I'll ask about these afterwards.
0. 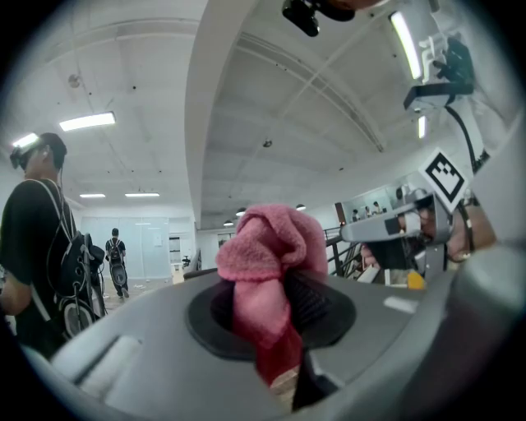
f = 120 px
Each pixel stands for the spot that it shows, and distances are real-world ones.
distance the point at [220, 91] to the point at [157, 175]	12 ft
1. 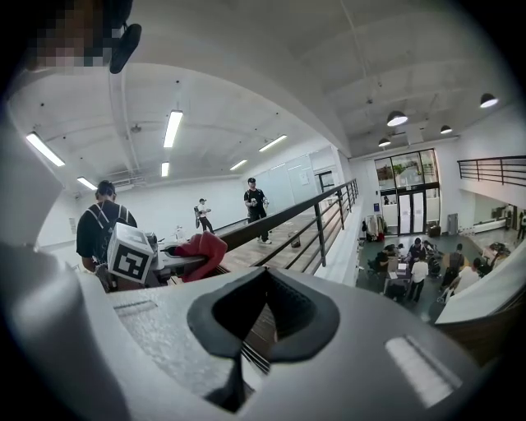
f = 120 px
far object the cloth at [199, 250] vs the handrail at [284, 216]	The handrail
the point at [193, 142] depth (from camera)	12 ft
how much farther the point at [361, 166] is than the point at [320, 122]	12 ft
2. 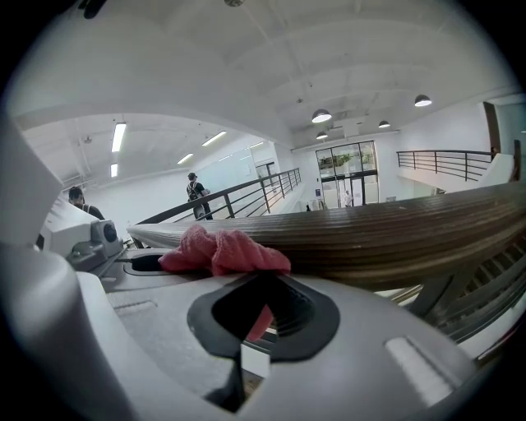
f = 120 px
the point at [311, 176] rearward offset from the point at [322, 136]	7 ft
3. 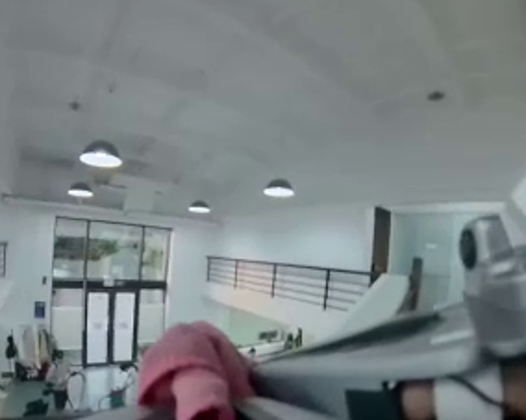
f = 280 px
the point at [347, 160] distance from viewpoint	18 ft
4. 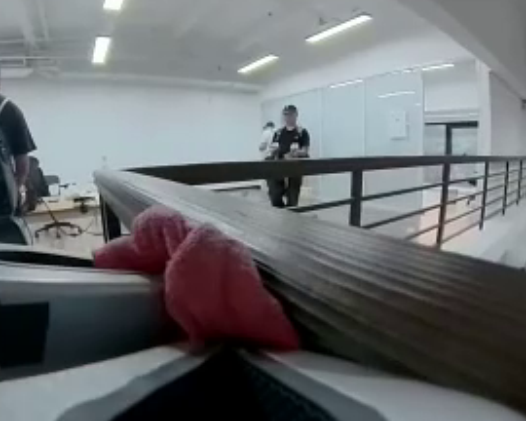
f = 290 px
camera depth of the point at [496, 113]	11 ft
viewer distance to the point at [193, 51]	20 ft
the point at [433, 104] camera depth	20 ft
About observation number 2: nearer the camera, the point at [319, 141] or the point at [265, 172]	The point at [319, 141]
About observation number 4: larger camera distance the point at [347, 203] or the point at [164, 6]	The point at [164, 6]
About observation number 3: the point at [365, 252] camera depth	17 ft
